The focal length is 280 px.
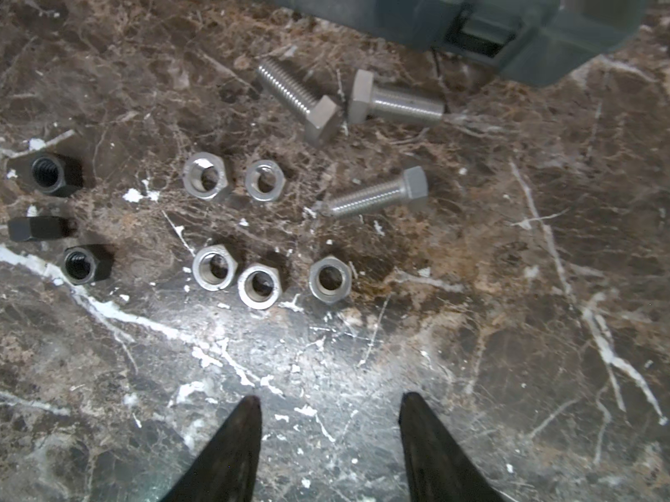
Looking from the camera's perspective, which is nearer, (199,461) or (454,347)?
(199,461)

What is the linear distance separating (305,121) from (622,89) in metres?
0.179

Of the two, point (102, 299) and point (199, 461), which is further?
point (102, 299)

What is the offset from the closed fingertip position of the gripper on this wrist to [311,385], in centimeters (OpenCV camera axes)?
(-1.3, 2.6, 7.7)

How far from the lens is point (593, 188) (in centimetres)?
16.4

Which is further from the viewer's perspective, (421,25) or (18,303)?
(18,303)

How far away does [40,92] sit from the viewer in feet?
0.531

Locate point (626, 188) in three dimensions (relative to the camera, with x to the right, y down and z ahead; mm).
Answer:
(167, -34, 164)

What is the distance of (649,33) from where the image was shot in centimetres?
15.9

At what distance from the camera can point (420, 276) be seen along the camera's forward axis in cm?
16.8

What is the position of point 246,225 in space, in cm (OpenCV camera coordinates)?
(-5.3, -1.4, 16.6)

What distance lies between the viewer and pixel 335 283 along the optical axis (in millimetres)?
168

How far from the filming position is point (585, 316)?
0.555 ft

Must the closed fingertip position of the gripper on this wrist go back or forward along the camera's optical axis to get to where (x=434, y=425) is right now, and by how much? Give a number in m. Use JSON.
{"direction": "back", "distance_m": 0.018}

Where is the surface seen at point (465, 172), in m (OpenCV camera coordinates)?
(0.075, -0.042, 0.164)

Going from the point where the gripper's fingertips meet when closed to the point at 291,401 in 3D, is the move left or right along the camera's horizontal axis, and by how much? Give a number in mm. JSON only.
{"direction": "left", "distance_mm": 26}

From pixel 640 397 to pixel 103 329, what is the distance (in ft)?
1.072

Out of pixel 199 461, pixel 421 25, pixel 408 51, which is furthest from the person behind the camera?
pixel 408 51

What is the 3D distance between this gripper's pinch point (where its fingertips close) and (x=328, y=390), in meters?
0.083

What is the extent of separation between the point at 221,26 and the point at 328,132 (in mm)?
87

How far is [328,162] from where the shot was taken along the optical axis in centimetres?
16.4

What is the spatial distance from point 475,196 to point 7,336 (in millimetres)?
296

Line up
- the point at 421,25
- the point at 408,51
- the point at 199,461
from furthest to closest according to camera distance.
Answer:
the point at 408,51
the point at 421,25
the point at 199,461

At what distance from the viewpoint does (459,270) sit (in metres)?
0.168

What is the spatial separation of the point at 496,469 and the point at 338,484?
0.097 metres

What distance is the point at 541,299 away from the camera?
16.9 cm

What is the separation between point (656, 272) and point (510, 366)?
0.097 m
